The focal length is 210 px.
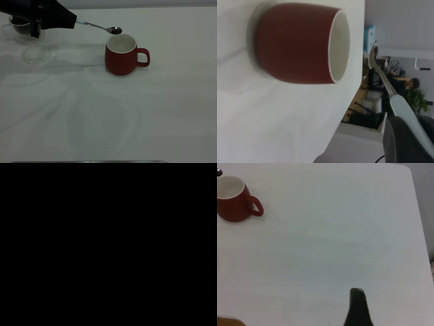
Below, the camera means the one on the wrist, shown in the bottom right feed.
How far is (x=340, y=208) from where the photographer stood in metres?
0.61

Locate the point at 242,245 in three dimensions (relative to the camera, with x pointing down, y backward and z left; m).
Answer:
(-0.002, -0.521, 0.204)

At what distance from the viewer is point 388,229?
583 millimetres

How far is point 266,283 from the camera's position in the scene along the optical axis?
1.563ft

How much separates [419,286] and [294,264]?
12.08 inches

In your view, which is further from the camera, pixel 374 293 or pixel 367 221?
pixel 367 221

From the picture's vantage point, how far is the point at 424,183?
0.73 meters

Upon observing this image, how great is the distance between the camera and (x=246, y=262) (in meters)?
0.50

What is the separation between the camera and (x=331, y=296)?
1.549 ft

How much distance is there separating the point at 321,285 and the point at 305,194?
287 mm

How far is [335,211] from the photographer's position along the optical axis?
600 mm

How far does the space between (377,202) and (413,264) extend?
214 mm

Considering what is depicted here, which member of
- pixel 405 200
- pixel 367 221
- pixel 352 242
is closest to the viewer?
pixel 352 242

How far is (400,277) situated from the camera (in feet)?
1.68

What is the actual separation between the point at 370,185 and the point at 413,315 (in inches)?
15.88

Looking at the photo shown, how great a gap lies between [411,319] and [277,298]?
30.1 cm

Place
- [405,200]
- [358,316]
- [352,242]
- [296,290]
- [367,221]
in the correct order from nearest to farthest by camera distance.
1. [358,316]
2. [296,290]
3. [352,242]
4. [367,221]
5. [405,200]

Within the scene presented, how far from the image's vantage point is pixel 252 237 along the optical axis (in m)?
0.53

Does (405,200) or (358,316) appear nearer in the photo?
(358,316)

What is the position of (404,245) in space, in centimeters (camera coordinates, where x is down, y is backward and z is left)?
(-0.3, -56.0, -21.7)

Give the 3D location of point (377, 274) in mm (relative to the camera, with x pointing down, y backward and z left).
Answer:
(69, -510, -132)

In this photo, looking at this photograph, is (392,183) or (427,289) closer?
(427,289)

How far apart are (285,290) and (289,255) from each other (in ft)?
0.30
